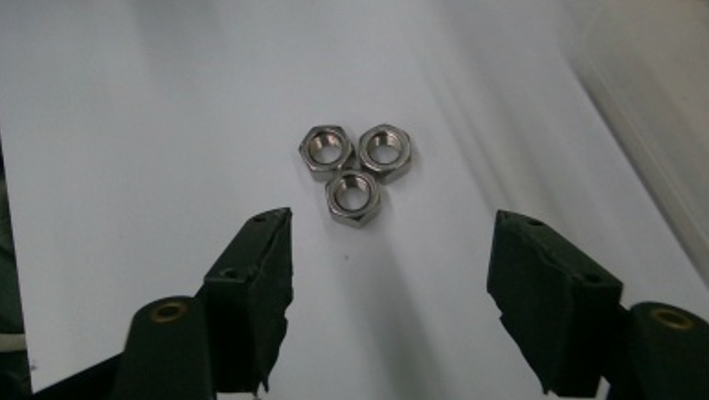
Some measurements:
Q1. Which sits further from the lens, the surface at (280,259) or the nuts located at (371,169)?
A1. nuts located at (371,169)

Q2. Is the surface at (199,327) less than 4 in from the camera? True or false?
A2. true

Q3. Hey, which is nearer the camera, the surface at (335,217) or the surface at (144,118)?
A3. surface at (335,217)

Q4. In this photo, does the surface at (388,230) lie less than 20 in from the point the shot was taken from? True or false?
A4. true

